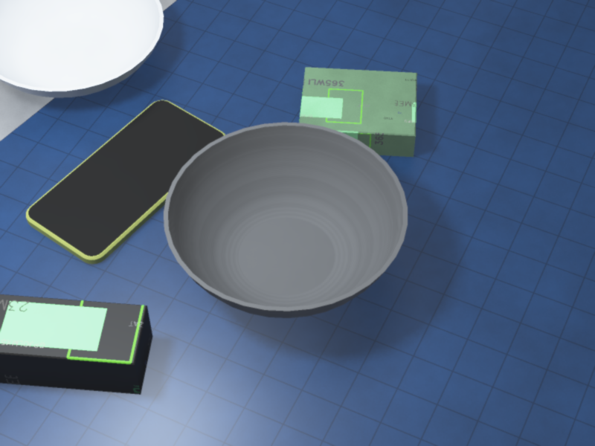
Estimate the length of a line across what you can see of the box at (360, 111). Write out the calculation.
Actual size ~ 8.7 cm
Endpoints: (300, 109), (415, 114)
Size in pixels = sqrt((415 - 300)**2 + (114 - 109)**2) = 115 px
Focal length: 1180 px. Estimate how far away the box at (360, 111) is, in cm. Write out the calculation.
Distance = focal length * actual size / size in pixels = 1180 * 8.7 / 115 = 89.3 cm
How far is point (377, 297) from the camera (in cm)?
82.2
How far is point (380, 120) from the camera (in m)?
0.894
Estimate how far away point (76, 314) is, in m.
0.768
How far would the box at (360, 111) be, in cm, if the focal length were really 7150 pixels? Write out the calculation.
Distance = focal length * actual size / size in pixels = 7150 * 8.7 / 115 = 540.9 cm
